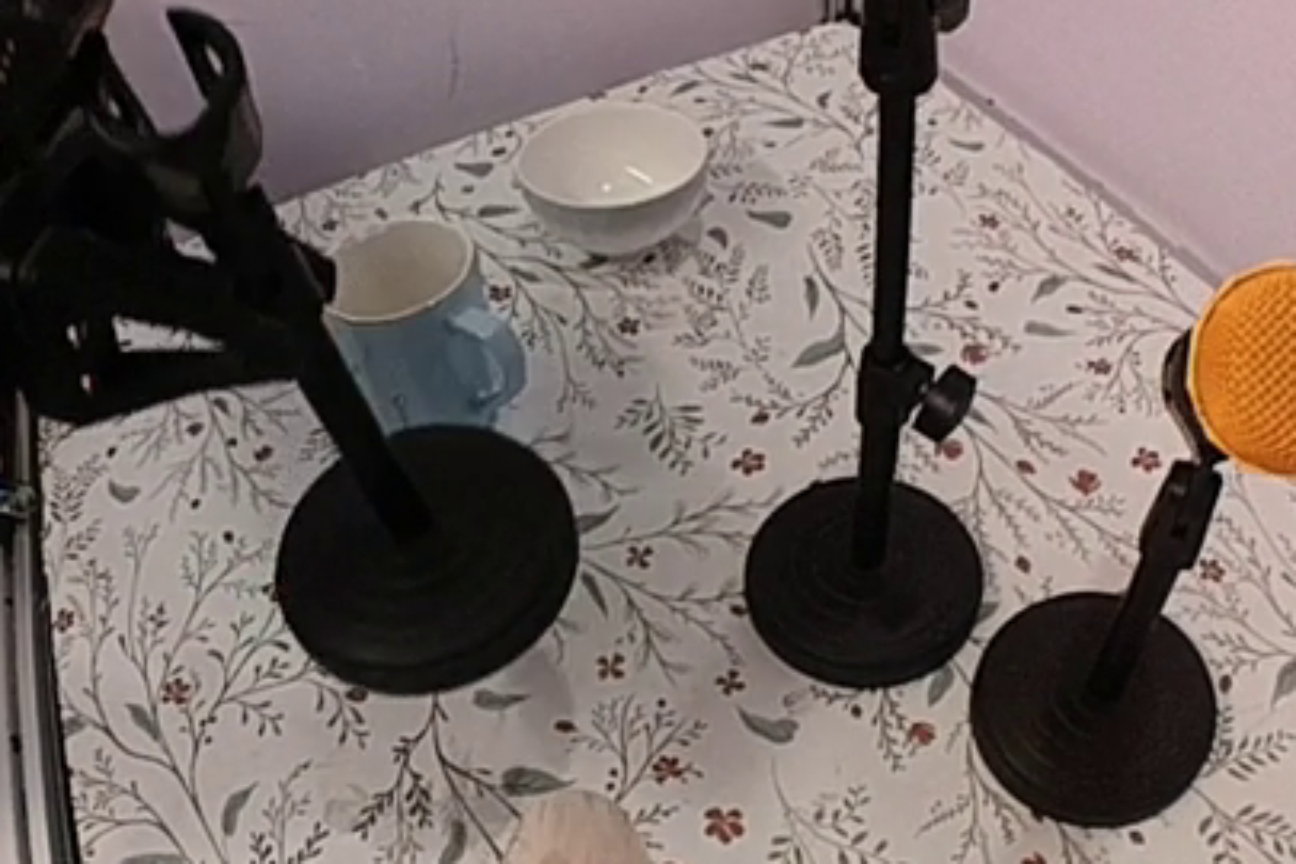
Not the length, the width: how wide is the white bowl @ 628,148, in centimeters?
about 11.9 cm
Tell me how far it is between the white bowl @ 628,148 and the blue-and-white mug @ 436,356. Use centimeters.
about 24.7 cm
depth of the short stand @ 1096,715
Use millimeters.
about 410 mm
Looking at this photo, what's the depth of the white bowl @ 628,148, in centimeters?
about 69.9 cm
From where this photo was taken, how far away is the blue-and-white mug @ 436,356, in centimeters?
about 52.1 cm
